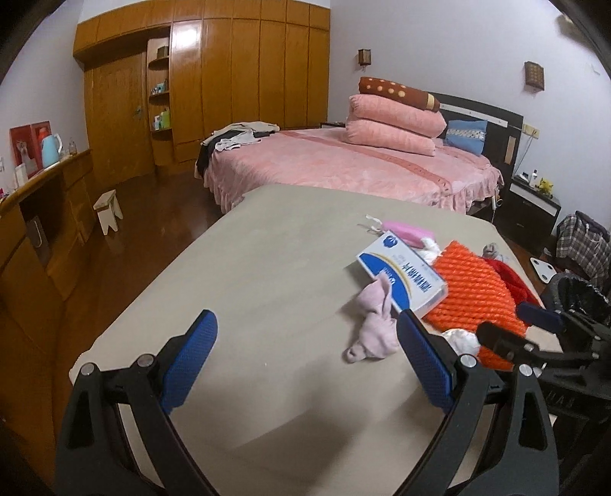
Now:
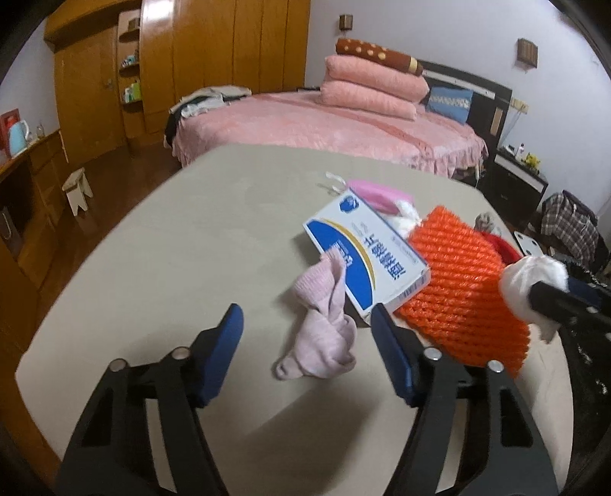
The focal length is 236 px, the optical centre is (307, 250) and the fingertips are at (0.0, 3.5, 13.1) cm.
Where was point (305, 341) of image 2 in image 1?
[368, 332]
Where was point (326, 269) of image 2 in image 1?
[379, 286]
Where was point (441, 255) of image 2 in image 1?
[455, 276]
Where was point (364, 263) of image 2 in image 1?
[403, 282]
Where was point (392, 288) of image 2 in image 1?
[422, 298]
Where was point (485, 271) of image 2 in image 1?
[487, 286]
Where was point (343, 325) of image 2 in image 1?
[391, 322]
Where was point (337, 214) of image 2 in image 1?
[381, 249]
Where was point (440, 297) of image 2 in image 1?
[455, 305]
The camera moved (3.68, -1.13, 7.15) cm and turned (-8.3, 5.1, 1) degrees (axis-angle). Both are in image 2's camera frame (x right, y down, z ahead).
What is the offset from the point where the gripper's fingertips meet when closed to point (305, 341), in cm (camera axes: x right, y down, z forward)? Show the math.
Same point in image 1: (368, 332)
Lens distortion: small
Without the rotation = (368, 332) rotated by (8.3, -5.1, -1) degrees = (345, 293)
Shift in y = 293 - 341 = -48 px
Pixels from centre = 293 - 250 = 43 px
Depth = (focal length × move down - pixels from centre × move ahead) / shift = (236 × (-1.13) - 43 × 7.15) / (-48) = (-266.68 - 307.45) / (-48) = -574.13 / (-48) = 12.0 cm
Right of the camera ≈ -0.1 cm
Down from the camera ≈ 4.9 cm
From the fingertips = (right, down, depth) - fingertips = (-0.1, 4.9, 12.0) - (0.0, 3.5, 13.1) = (-0.1, 1.4, -1.1) cm
If I closed now, would that point be between the fingertips? maybe
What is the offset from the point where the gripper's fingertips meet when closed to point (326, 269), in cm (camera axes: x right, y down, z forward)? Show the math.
Same point in image 1: (379, 286)
Lens distortion: too large to triangulate
Depth ≈ 15.0 cm
Right of the camera = (x - centre x) × depth / focal length = (326 - 307) × 15.0 / 236 = 1.2 cm
Down from the camera = (y - centre y) × depth / focal length = (269 - 250) × 15.0 / 236 = 1.2 cm
From the fingertips = (right, down, depth) - fingertips = (1.2, 1.2, 15.0) - (0.0, 3.5, 13.1) = (1.2, -2.3, 1.9) cm
If I closed now, would that point be between the fingertips? no
